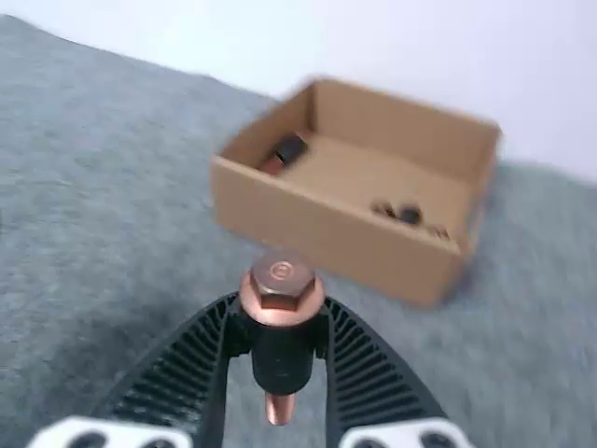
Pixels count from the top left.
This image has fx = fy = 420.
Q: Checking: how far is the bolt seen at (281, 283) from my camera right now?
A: 110 millimeters.
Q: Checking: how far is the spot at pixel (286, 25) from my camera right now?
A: 475 millimeters.
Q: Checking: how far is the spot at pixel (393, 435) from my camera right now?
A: 75 millimeters.
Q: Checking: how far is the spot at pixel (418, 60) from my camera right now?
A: 450 millimeters.
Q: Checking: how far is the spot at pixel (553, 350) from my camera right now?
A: 290 millimeters.
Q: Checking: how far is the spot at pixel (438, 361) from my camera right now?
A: 277 millimeters.
